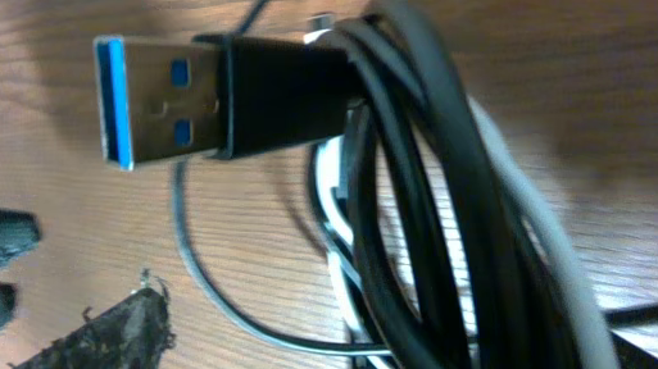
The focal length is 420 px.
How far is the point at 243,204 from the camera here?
198mm

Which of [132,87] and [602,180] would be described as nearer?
[132,87]

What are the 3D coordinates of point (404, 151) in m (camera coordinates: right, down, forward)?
(0.015, -0.006, 0.083)

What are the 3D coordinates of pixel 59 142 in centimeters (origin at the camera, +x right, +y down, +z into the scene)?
(-17.7, -2.7, 26.9)

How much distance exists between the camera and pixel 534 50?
0.13m

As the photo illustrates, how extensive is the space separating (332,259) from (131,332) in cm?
9.0

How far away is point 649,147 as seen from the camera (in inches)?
4.69

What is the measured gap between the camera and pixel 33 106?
0.28 metres

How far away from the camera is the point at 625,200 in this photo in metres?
0.12

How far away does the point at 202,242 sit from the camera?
215 millimetres

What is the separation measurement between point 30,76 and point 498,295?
32.3 cm

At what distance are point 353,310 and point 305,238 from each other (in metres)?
0.04

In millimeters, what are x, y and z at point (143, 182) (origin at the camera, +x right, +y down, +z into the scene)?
(-105, -1, 232)

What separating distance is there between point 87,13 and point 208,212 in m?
0.14

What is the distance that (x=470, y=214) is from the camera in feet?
0.23

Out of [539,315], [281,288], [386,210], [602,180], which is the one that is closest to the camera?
[539,315]

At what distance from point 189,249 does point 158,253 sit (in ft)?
0.08

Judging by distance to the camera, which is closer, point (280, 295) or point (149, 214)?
point (280, 295)

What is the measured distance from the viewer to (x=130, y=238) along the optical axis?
0.25 metres

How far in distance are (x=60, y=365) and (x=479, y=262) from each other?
68mm

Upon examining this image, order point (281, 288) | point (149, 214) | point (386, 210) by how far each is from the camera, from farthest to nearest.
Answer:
point (149, 214) → point (281, 288) → point (386, 210)

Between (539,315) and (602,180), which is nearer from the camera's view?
(539,315)

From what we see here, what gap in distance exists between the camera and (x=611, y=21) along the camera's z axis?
0.12m
